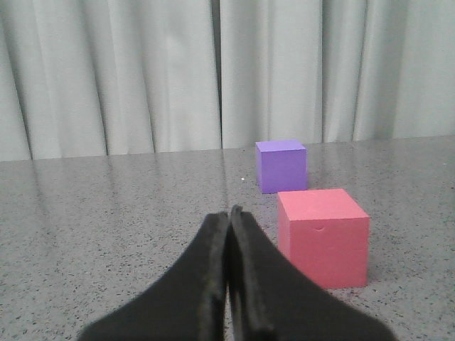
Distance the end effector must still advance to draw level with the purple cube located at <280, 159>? 33.5 cm
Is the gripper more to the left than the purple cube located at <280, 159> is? Yes
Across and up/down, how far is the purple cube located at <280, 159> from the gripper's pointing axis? 7.5 cm to the right and 9.5 cm down
